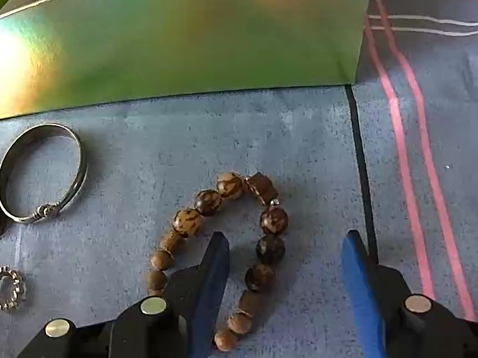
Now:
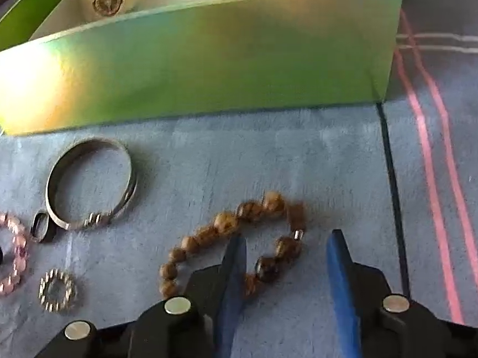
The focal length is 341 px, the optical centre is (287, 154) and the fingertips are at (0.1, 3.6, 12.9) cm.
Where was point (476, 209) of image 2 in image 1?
[454, 200]
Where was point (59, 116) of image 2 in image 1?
[16, 100]
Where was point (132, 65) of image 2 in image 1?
[92, 43]
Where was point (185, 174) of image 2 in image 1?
[136, 161]
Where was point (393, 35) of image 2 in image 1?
[363, 10]
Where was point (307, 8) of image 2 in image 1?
out of view
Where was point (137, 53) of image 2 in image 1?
[97, 29]
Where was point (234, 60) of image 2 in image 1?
[196, 36]
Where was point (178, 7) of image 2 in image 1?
out of view
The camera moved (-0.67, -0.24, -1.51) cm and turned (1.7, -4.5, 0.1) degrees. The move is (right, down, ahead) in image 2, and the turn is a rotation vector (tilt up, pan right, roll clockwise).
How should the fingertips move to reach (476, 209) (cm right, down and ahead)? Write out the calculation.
Match in image 1: (454, 200)
Lens distortion: too large to triangulate
Depth by eye ~ 14.9 cm
Right of the camera ~ 9.4 cm
Down from the camera ~ 2.7 cm
Offset = (right, down, depth) - fingertips = (9.4, 2.7, 14.9) - (0.1, 3.6, 12.9) = (9.3, -0.9, 2.0) cm
Between the fingers? no
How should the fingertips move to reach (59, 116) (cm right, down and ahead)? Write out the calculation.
Match in image 1: (16, 100)
Lens distortion: too large to triangulate
Depth by eye ~ 18.6 cm
Right of the camera ~ -14.9 cm
Down from the camera ~ -2.5 cm
Offset = (right, down, depth) - fingertips = (-14.9, -2.5, 18.6) - (0.1, 3.6, 12.9) = (-15.0, -6.1, 5.7) cm
Between the fingers? no
